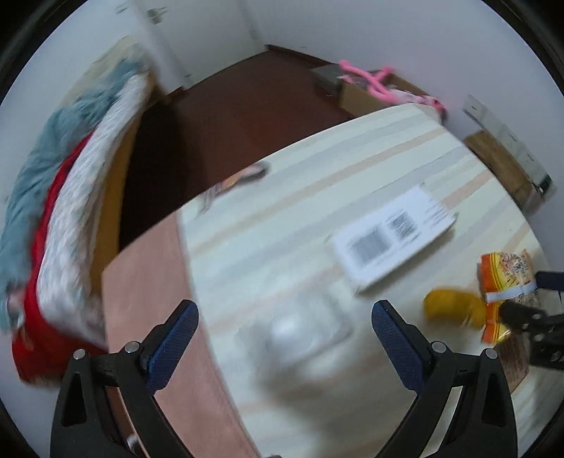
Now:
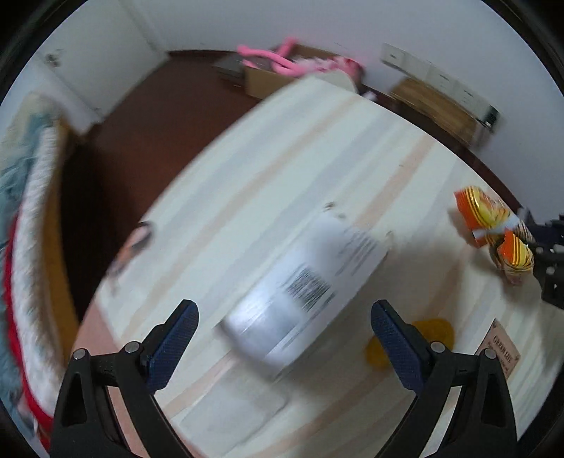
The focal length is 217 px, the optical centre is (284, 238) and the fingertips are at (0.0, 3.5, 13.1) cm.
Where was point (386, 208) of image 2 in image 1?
[456, 204]
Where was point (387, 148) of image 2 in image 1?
[461, 169]
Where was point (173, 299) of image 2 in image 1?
[268, 228]
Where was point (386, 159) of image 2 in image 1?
[460, 175]
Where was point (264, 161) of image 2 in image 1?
[376, 150]
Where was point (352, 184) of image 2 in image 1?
[435, 182]
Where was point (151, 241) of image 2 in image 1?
[262, 177]
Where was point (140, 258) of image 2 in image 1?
[245, 188]
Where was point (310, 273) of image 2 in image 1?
[407, 216]
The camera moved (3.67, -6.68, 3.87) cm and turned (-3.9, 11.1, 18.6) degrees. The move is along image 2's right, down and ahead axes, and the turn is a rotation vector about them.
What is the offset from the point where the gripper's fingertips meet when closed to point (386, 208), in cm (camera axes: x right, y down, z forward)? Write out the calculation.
In image 1: (456, 204)
Lens distortion: too large to triangulate
Depth by eye ≈ 14.7 cm
Right of the camera ≈ 7.6 cm
Down from the camera ≈ -2.2 cm
Offset = (right, down, depth) - fingertips = (7.6, -2.2, 14.7) - (0.0, 3.5, 13.1) = (7.6, -5.7, 1.6) cm
Between the fingers? no
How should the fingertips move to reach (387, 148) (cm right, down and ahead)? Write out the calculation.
In image 1: (461, 169)
Lens distortion: too large to triangulate
Depth by eye ≈ 16.0 cm
Right of the camera ≈ 8.9 cm
Down from the camera ≈ -7.7 cm
Offset = (right, down, depth) - fingertips = (8.9, -7.7, 16.0) - (0.0, 3.5, 13.1) = (8.9, -11.2, 2.9) cm
Between the fingers? no
